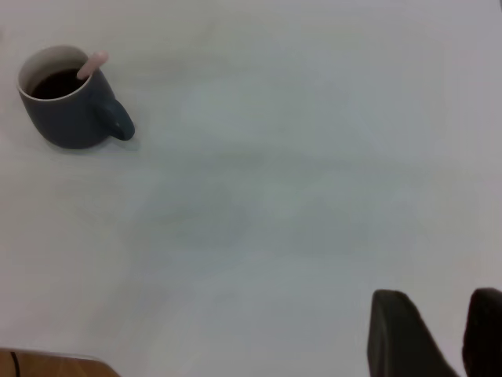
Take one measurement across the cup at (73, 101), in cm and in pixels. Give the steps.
Real span ≈ 9.3 cm
Edges: (35, 125), (107, 81)
Span in pixels = √((107 − 35)² + (125 − 81)²) = 84 px
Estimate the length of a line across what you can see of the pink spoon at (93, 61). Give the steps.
Real span ≈ 4.1 cm
Edges: (77, 76), (106, 51)
Span in pixels = √((106 − 77)² + (76 − 51)²) = 38 px
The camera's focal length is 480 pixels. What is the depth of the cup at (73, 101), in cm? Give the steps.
Distance = focal length × real span / span in pixels = 480 × 9.3 / 84 = 53.1 cm
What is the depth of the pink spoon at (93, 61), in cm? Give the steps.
Distance = focal length × real span / span in pixels = 480 × 4.1 / 38 = 51.8 cm
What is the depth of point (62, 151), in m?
0.574
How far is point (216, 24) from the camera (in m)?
0.680
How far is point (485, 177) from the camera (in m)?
0.564
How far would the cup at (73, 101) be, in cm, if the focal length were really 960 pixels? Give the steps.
Distance = focal length × real span / span in pixels = 960 × 9.3 / 84 = 106.3 cm
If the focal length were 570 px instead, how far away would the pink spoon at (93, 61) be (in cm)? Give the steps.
Distance = focal length × real span / span in pixels = 570 × 4.1 / 38 = 61.5 cm
